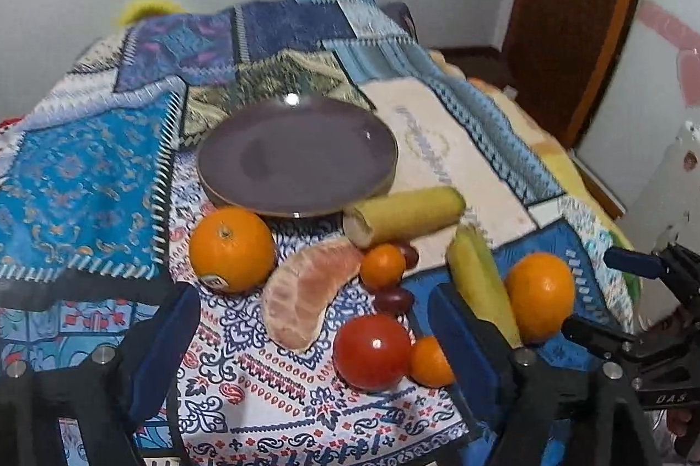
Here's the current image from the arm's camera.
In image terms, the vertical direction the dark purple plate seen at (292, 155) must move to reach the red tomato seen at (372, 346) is down.
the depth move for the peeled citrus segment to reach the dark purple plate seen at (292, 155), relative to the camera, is farther
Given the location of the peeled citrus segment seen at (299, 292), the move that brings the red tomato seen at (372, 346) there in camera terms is 4cm left, 2cm up and 5cm forward.
